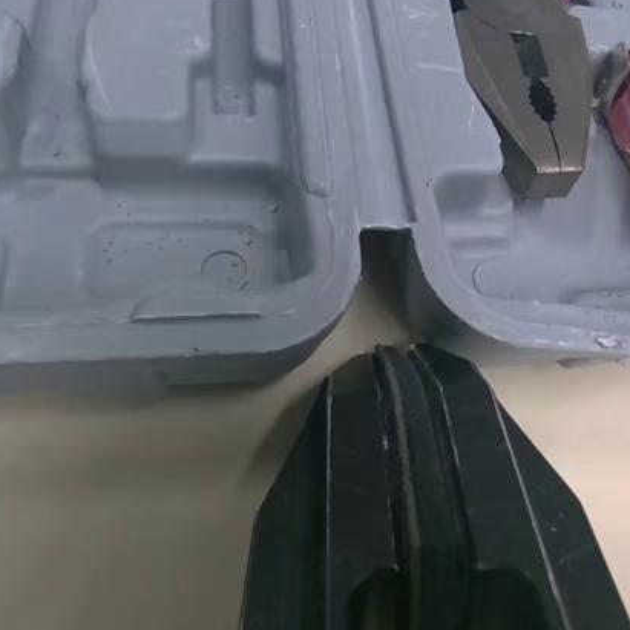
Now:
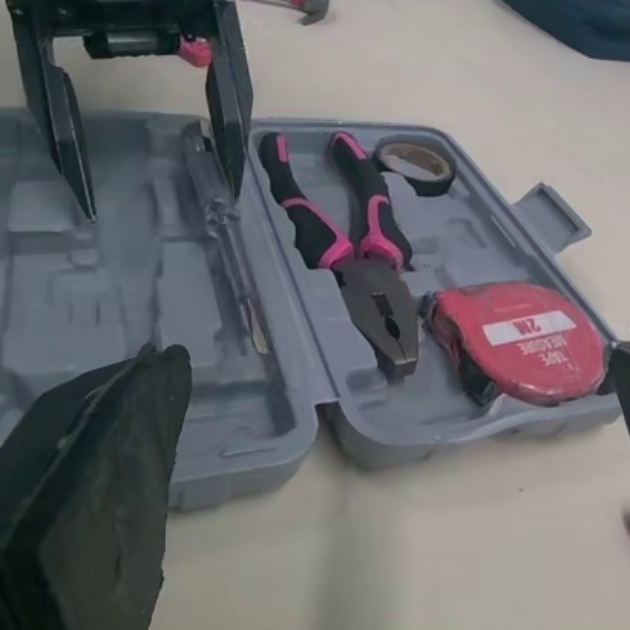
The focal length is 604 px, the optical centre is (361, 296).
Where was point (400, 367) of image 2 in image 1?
[546, 178]
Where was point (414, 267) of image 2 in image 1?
[594, 2]
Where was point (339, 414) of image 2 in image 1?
[410, 255]
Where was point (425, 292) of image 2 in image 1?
[613, 45]
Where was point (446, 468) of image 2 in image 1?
[596, 383]
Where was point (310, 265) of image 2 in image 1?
out of view
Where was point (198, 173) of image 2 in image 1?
out of view
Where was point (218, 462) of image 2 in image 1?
[129, 325]
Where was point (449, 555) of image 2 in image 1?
hidden
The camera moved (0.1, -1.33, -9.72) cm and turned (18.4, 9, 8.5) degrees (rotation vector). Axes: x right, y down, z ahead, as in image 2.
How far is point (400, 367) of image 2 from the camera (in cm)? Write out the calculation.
Match in image 1: (546, 178)
Lens distortion: small
Corrected for the turn = (546, 178) rotated by (-18.4, -9, -8.5) degrees = (439, 356)
Parallax in x = 439 − 400 = 39 px
Pixels from centre = 439 − 361 = 78 px
Depth = (focal length × move right − pixels from centre × move ahead) ÷ parallax = (604 × 0.1 − 78 × (-9.72)) ÷ 39 = (60.4 − (-758.16)) ÷ 39 = 818.56 ÷ 39 = 21.0 cm
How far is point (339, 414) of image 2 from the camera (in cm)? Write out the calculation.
Match in image 1: (410, 255)
Lens distortion: small
Corrected for the turn = (410, 255) rotated by (-18.4, -9, -8.5) degrees = (323, 452)
Parallax in y = 452 − 414 = 38 px
Pixels from centre = 452 − 296 = 156 px
Depth = (focal length × move down − pixels from centre × move ahead) ÷ parallax = (604 × (-1.33) − 156 × (-9.72)) ÷ 38 = (-803.32 − (-1516.32)) ÷ 38 = 713 ÷ 38 = 18.8 cm
